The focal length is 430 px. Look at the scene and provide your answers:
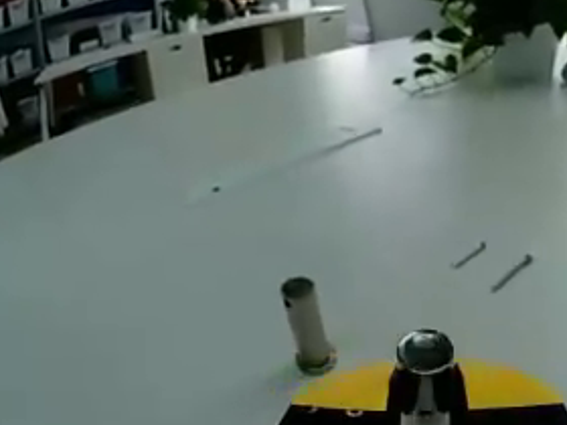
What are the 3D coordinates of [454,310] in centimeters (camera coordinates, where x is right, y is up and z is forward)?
(11.5, -7.0, 27.6)

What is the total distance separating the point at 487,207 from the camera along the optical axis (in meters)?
0.38

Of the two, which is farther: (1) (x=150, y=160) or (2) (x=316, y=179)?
(1) (x=150, y=160)

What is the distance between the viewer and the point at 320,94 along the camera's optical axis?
0.81 meters

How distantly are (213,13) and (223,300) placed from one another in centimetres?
359.6

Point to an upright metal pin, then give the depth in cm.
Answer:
(428, 361), 9.6 cm

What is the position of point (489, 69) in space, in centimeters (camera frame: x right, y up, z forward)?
(44.6, 32.1, 83.7)

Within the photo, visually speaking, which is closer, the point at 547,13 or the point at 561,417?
the point at 561,417

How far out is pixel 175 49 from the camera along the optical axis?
105.08 inches

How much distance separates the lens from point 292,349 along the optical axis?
28.0 cm

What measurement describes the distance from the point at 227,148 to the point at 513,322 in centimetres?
47.2

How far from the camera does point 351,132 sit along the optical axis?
1.989ft

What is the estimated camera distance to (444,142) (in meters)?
0.53

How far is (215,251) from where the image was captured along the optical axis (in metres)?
0.40

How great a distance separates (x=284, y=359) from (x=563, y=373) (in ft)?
0.58

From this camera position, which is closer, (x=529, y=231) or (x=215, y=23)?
(x=529, y=231)

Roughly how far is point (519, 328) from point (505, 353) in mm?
25

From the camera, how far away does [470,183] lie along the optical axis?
0.42 meters
